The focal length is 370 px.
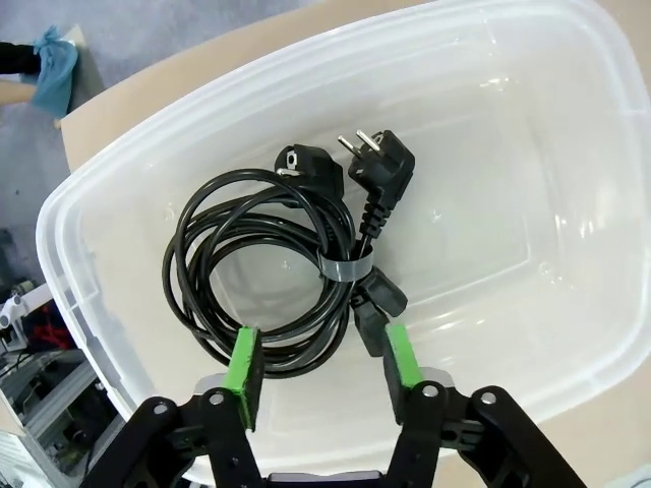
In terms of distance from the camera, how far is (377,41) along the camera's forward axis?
0.132 m

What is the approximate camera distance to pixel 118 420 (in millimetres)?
1214

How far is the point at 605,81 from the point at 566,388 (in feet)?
0.540

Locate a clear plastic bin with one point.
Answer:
(570, 143)

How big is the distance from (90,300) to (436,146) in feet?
0.803

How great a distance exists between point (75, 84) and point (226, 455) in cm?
158.4

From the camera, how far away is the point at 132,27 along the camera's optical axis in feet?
3.417

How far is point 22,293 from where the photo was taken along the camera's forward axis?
1.334 m

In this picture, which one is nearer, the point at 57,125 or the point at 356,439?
the point at 356,439

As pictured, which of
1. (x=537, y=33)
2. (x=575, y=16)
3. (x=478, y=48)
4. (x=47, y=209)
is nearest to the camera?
(x=575, y=16)

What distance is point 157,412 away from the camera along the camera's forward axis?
0.094m

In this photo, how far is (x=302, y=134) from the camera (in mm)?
226

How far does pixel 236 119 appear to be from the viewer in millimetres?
201

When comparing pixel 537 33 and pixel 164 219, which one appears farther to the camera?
pixel 164 219

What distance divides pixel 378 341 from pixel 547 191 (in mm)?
161

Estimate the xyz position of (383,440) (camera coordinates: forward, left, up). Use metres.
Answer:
(0.194, -0.035, -0.111)

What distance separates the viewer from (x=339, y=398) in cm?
24.6

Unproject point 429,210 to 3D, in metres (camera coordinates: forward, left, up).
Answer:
(0.247, -0.073, 0.027)
